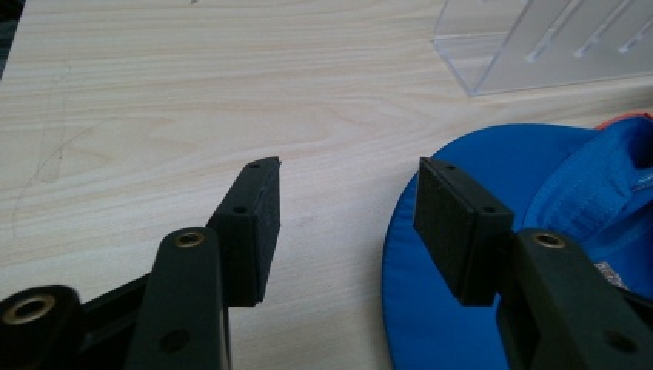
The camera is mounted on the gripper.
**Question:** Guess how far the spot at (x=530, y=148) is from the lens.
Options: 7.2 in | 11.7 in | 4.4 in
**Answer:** 7.2 in

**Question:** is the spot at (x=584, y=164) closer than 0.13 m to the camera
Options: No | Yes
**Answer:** No

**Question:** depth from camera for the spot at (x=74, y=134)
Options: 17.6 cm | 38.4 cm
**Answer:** 17.6 cm

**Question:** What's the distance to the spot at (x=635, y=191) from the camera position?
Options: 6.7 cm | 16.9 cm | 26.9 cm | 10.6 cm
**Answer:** 16.9 cm

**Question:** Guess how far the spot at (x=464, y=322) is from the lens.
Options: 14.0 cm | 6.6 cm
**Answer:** 14.0 cm

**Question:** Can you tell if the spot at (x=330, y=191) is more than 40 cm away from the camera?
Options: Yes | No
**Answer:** No

